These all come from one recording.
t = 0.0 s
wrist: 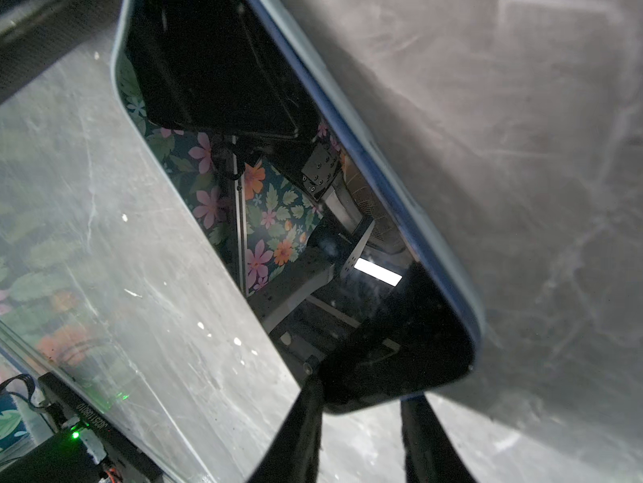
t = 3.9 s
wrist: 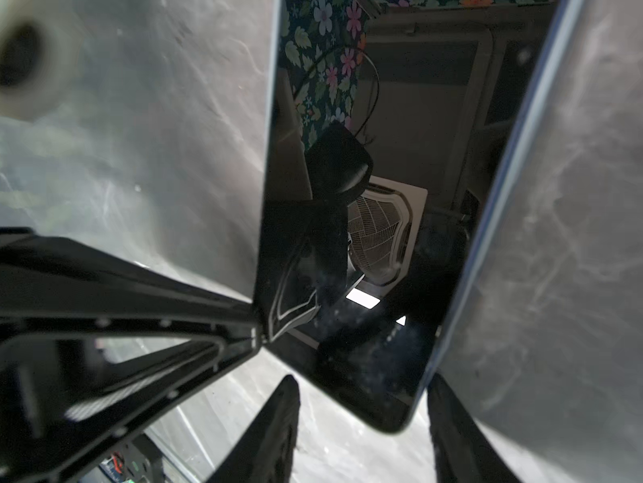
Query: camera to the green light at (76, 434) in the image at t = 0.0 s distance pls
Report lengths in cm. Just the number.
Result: 31
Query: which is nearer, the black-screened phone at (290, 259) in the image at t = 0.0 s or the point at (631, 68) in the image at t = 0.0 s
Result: point at (631, 68) in the image at t = 0.0 s
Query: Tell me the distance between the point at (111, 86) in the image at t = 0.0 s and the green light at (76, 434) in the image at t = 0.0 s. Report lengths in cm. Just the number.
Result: 33
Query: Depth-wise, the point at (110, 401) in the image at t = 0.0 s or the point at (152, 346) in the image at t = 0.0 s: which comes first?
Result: point at (152, 346) in the image at t = 0.0 s
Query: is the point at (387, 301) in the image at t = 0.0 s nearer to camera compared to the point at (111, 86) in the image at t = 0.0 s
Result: yes
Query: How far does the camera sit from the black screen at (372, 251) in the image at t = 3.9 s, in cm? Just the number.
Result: 10
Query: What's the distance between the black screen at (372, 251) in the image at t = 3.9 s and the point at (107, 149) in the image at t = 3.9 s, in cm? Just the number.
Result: 18
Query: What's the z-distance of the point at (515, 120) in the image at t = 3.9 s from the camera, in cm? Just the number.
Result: 6
